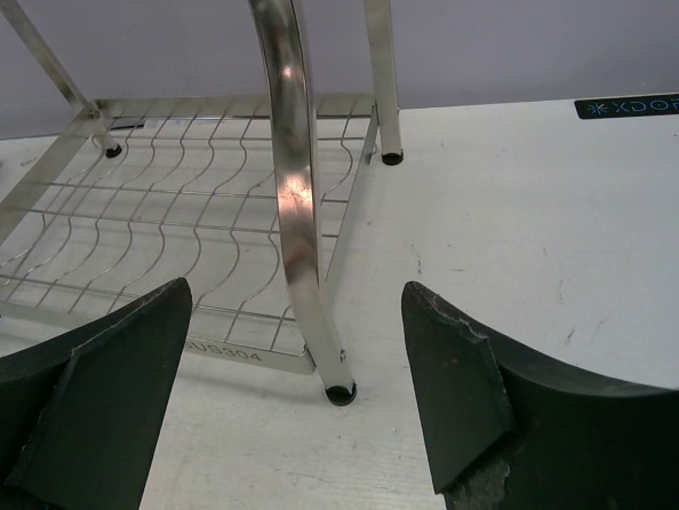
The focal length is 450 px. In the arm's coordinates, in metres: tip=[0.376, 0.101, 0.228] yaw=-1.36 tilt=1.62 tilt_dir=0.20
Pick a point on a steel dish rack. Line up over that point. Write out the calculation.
Steel dish rack: at (213, 190)
Where the gripper would land: (369, 469)
Gap right in the image ≈ -0.156 m
Gap up in the image ≈ 0.301 m
Image right, in the arm's axes = (cos(yaw), sin(yaw)) = (cos(-1.36), sin(-1.36)) = (0.209, -0.978)
Image up, in the arm's axes = (-sin(yaw), cos(yaw)) = (0.978, 0.209)
Move = gap right · image right + gap up · image up = -0.156 · (0.209, -0.978) + 0.301 · (0.978, 0.209) = (0.262, 0.215) m
Target = tip + move = (0.376, 0.101) + (0.262, 0.215) = (0.638, 0.316) m
Length of the move = √(0.262² + 0.215²) = 0.339 m
Lined up to begin with (within 0.02 m)? 0.339 ≥ 0.02, so no
